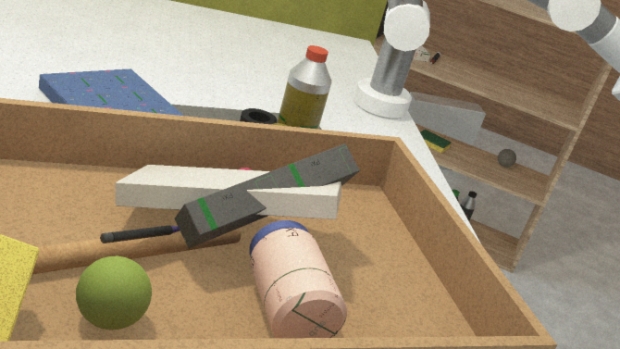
Give me the depth of the box seen at (245, 207). Answer in a sentence.
It's roughly 0.753 m from the lens.

Can you estimate how far the bottle seen at (306, 91) is from the jar seen at (295, 282)? Tell me briefly.
Just about 0.427 m.

Is the jar seen at (295, 282) nearer to the camera than the point at (277, 88), or the other way round? Tell me briefly.
Going with the jar seen at (295, 282).

how far between the point at (422, 289) and the point at (139, 245)
Tell me briefly.
About 0.320 m, straight-line.

Is the camera more than 2 m away from the bottle seen at (306, 91)?
No

what is distance of the point at (156, 34) to the camera
Tell me briefly.
Close to 1.324 m.

Looking at this photo, what's the depth of the point at (139, 245)? Tell me briefly.
Depth: 0.746 m.

